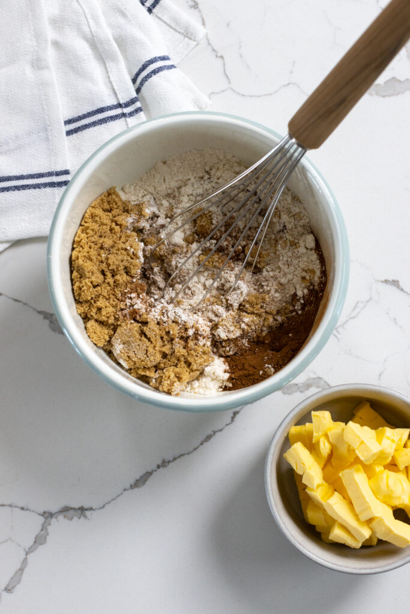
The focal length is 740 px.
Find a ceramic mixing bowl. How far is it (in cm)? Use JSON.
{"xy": [143, 159], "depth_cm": 56.0}
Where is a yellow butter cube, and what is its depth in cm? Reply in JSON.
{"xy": [340, 510], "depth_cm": 53.0}
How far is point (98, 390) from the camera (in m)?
0.610
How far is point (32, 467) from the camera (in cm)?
61.4
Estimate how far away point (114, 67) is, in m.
0.607
